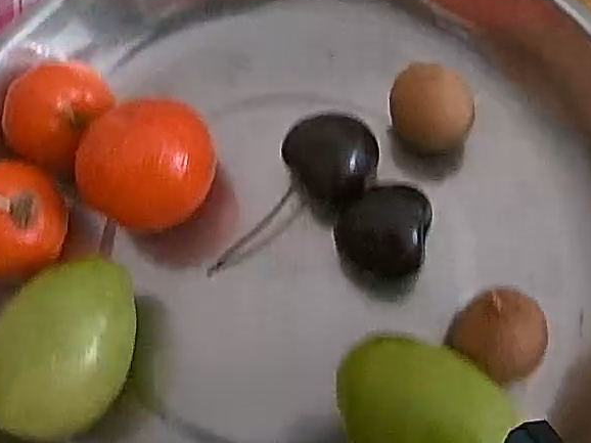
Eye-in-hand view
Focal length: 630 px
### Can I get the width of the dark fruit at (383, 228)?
I'd say 24 millimetres.

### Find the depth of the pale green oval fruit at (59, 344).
Approximately 156 millimetres.

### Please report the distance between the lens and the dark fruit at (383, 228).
Depth: 162 millimetres.

